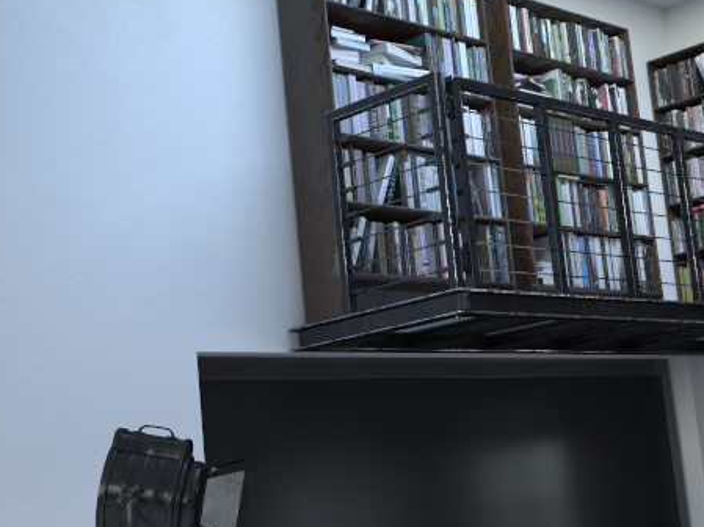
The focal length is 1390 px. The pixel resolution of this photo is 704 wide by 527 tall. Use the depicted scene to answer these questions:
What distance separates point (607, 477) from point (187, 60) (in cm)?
316

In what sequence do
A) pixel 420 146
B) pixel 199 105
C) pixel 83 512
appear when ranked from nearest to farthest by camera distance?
pixel 83 512 < pixel 199 105 < pixel 420 146

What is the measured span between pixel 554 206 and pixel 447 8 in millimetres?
1316

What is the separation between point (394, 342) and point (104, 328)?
142 cm

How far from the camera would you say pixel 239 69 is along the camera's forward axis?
228 inches

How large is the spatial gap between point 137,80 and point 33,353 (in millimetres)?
1170

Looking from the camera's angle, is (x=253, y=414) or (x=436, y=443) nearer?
(x=253, y=414)

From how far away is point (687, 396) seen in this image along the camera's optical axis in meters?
7.67

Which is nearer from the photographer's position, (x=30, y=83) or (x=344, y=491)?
(x=30, y=83)

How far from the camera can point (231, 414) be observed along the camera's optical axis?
557 centimetres

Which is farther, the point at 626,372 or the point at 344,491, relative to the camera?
the point at 626,372

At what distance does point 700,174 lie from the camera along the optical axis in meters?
7.68

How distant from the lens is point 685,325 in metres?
6.15

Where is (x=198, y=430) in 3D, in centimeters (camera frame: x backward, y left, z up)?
(-530, 57, -63)

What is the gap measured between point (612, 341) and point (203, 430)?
7.14 ft

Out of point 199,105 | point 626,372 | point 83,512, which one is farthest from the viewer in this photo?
point 626,372

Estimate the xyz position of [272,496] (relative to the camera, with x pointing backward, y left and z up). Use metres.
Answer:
(-5.63, 0.32, -0.93)

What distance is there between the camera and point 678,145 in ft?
20.7

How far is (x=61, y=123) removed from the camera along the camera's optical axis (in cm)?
516

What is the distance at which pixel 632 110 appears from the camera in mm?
7288

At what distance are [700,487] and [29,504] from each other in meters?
4.13

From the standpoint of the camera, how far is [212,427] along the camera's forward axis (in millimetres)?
5496

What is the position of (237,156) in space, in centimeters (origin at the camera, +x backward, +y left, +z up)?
(-569, 46, 44)
